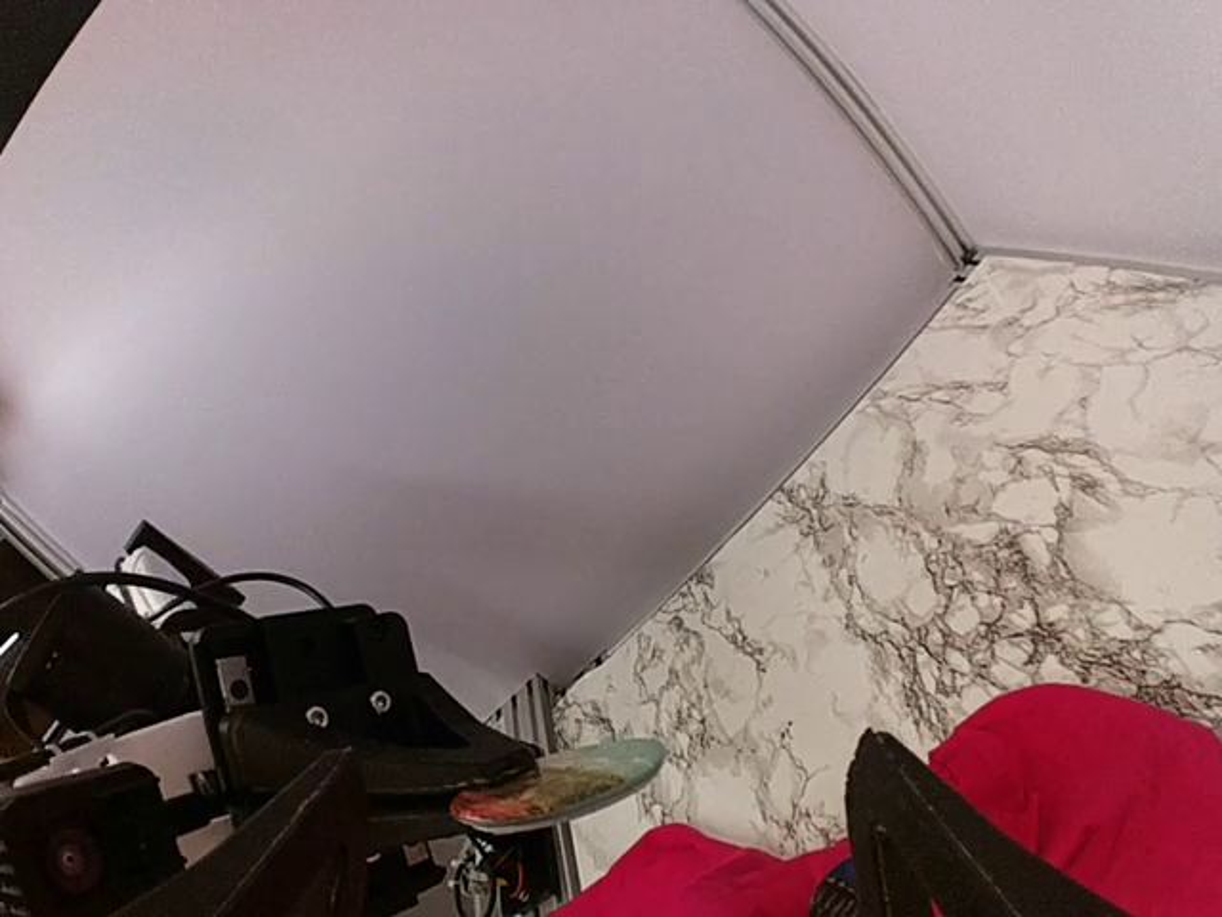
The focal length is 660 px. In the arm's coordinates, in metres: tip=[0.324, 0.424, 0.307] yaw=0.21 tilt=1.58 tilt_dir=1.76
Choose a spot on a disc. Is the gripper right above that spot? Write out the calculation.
Disc: pixel (579, 782)
Spot straight below the gripper: below the picture
Gap right in the picture ≈ -0.014 m
Gap up in the picture ≈ 0.012 m
Picture right, in the arm's axes = (cos(yaw), sin(yaw)) = (cos(0.21), sin(0.21)) = (0.978, 0.208)
Picture up, in the arm's axes = (-sin(yaw), cos(yaw)) = (-0.208, 0.978)
Move = gap right × picture right + gap up × picture up = -0.014 × (0.978, 0.208) + 0.012 × (-0.208, 0.978) = (-0.016, 0.009) m
Goal = tip + move = (0.324, 0.424) + (-0.016, 0.009) = (0.308, 0.433) m
Distance to move = √((-0.016)² + 0.009²) = 0.018 m
Lined up (within 0.02 m)? 0.018 < 0.02, so yes
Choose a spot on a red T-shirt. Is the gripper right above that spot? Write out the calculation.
Red T-shirt: pixel (1100, 782)
Spot straight below the gripper: below the picture
Gap right in the picture ≈ 0.068 m
Gap up in the picture ≈ 0.068 m
Picture right, in the arm's axes = (cos(yaw), sin(yaw)) = (cos(0.21), sin(0.21)) = (0.978, 0.208)
Picture up, in the arm's axes = (-sin(yaw), cos(yaw)) = (-0.208, 0.978)
Move = gap right × picture right + gap up × picture up = 0.068 × (0.978, 0.208) + 0.068 × (-0.208, 0.978) = (0.052, 0.081) m
Goal = tip + move = (0.324, 0.424) + (0.052, 0.081) = (0.376, 0.505) m
Distance to move = √(0.052² + 0.081²) = 0.096 m
Lined up (within 0.02 m)? 0.096 ≥ 0.02, so no
